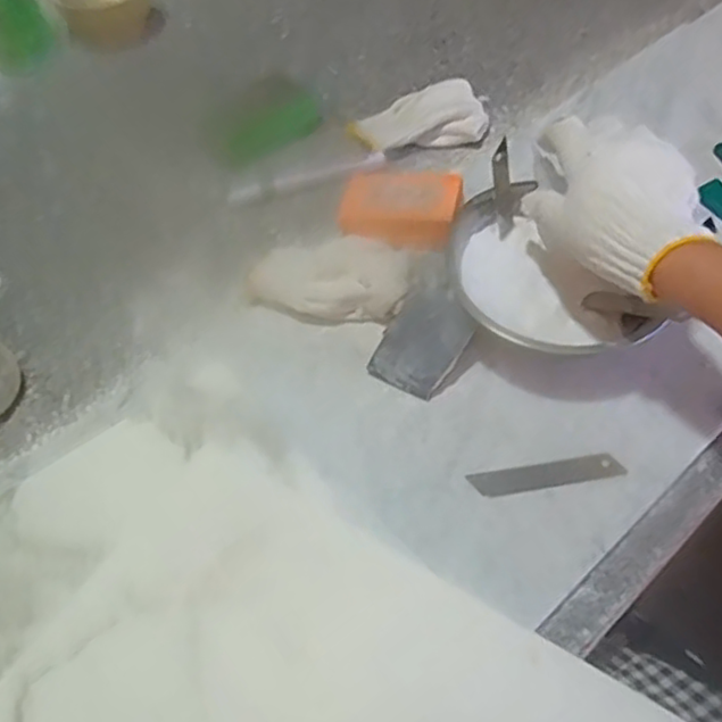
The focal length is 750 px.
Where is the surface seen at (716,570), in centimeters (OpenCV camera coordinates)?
(58.3, 34.3, 119.5)

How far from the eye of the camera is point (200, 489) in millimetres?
450

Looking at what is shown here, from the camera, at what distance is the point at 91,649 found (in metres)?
0.39

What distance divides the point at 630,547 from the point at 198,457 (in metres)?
0.27

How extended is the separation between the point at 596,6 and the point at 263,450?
2.162 feet

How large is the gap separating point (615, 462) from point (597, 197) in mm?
171

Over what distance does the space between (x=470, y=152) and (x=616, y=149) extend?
0.670ft

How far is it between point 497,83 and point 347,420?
0.42 m

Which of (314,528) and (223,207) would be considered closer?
(314,528)

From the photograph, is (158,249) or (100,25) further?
(100,25)

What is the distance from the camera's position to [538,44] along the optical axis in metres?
0.78

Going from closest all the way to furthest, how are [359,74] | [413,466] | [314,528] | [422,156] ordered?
[314,528]
[413,466]
[422,156]
[359,74]

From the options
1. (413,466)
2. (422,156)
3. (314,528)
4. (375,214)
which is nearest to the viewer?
(314,528)

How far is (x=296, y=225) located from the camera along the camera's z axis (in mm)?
629

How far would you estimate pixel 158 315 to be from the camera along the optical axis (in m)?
0.59

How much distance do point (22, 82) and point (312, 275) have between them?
1.383 feet

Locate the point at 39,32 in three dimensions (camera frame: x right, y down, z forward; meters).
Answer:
(-0.309, -0.317, 0.742)

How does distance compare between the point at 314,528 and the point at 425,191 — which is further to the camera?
the point at 425,191

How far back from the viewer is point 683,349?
52.5 centimetres

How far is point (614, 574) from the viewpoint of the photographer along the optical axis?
44.9 centimetres

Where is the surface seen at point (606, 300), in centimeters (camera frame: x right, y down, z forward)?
(17.4, -4.2, 52.1)

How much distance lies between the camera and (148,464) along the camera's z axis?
46.2 centimetres

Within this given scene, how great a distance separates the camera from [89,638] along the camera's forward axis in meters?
0.40
